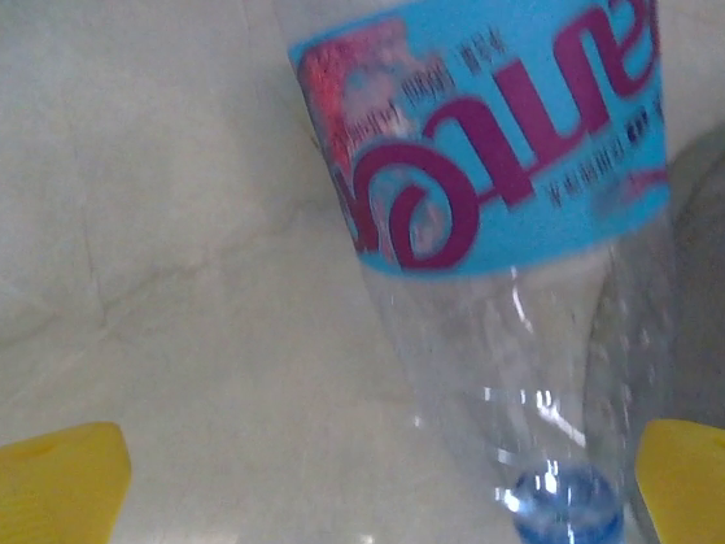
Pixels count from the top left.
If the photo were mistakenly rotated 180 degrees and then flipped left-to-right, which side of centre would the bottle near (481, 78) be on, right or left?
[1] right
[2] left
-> [1]
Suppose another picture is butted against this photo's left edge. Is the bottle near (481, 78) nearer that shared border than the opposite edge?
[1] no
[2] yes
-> [1]
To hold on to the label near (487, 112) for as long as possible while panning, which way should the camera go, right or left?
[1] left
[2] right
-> [2]
